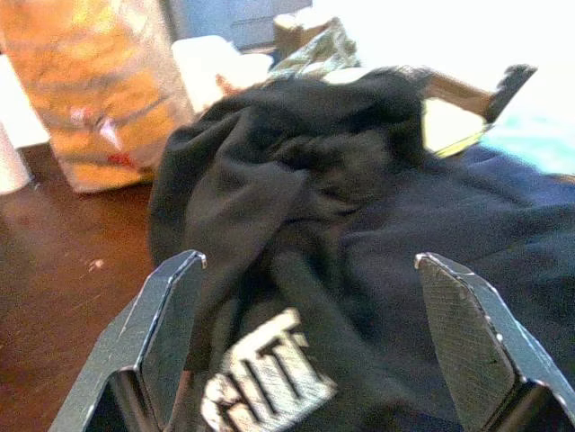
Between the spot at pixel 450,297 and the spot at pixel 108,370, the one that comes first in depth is the spot at pixel 108,370.
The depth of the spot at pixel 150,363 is 7 centimeters.
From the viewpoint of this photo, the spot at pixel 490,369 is 7 centimeters away.
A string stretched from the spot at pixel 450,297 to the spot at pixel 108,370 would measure 8 centimeters.
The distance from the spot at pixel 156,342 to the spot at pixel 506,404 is 7 centimeters.
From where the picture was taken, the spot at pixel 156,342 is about 7 centimeters away.
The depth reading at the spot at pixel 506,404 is 7 centimeters.
